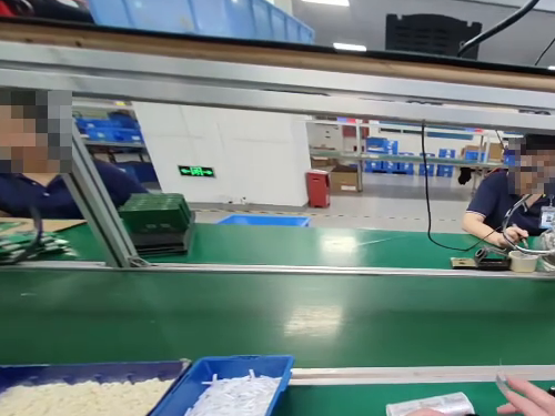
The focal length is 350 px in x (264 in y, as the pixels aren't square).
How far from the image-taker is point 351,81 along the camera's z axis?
0.365 meters

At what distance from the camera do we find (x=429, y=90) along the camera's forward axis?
0.344 m

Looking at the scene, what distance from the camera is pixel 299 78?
381 millimetres

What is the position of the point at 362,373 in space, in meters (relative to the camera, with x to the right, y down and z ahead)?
(0.104, 0.326, 0.484)

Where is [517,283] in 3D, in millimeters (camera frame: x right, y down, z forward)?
(618, 250, 787)

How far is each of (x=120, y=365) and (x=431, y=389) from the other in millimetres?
423

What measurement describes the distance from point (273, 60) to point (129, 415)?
54.2cm

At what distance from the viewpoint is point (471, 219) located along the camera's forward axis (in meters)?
1.168

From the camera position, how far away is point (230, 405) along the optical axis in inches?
18.11

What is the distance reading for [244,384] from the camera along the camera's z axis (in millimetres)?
490

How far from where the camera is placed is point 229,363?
1.732 ft

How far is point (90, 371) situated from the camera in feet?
1.865

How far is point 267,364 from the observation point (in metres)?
0.506

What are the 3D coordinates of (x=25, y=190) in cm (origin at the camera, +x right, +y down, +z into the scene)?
(-79.0, -3.5, 177.6)
